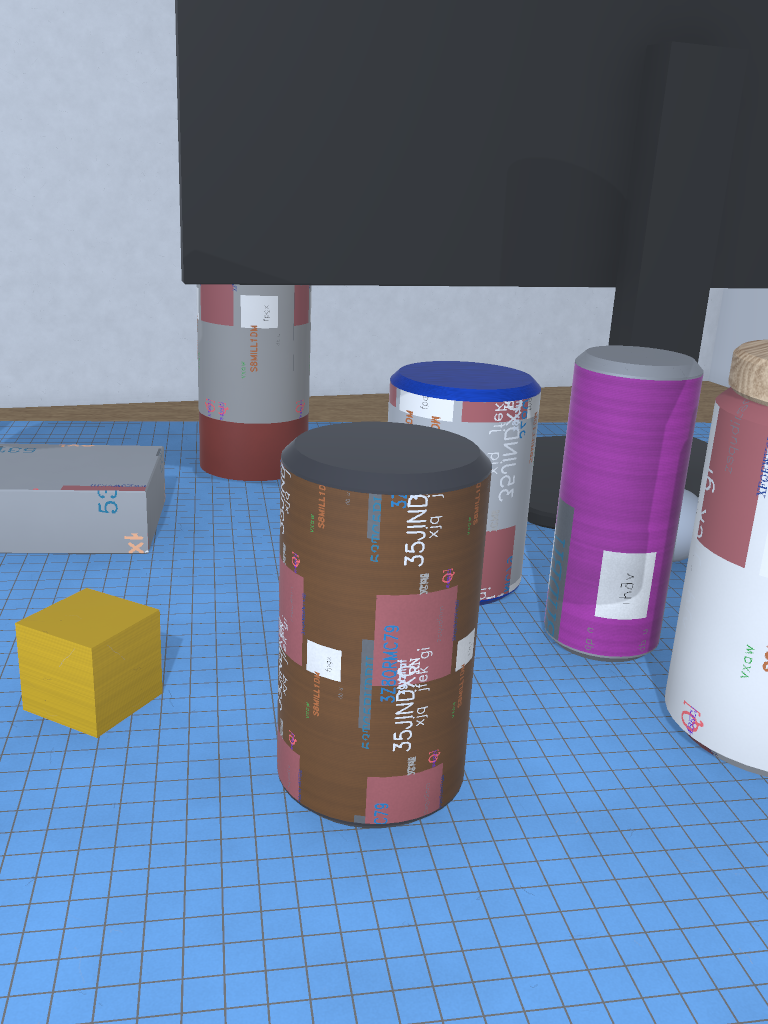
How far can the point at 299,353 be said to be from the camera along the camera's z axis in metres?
0.63

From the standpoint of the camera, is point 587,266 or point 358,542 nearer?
point 358,542

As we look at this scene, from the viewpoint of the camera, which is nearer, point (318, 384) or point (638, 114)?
point (638, 114)

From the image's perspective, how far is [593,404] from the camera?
39.3 centimetres

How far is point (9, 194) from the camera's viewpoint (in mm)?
3257

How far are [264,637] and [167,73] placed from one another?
3.35m

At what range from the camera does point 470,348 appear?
4082 mm

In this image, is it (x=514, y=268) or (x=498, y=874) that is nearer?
(x=498, y=874)

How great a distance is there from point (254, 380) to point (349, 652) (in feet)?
1.19

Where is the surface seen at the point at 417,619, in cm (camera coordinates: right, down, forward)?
(1.0, 3.2, 28.4)

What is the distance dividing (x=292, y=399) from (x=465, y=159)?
0.19 meters

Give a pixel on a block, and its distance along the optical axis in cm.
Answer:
(89, 660), 34.2 cm

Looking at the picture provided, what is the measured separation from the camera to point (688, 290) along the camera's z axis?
2.019 ft

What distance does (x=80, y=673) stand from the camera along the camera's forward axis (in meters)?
0.35

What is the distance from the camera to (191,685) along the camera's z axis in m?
0.39

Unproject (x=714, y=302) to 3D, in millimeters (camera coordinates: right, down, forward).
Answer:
(1546, -980, 4457)

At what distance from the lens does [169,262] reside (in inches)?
138.57

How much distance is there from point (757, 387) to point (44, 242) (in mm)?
3423
